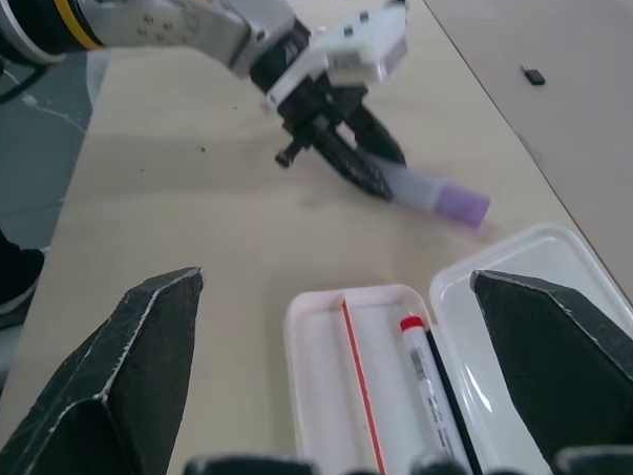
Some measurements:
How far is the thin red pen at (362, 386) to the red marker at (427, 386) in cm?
3.6 centimetres
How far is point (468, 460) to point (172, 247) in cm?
21.9 centimetres
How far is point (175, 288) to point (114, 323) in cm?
1.6 centimetres
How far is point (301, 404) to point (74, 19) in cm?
27.1 centimetres
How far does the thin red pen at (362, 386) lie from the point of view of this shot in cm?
23.3 centimetres
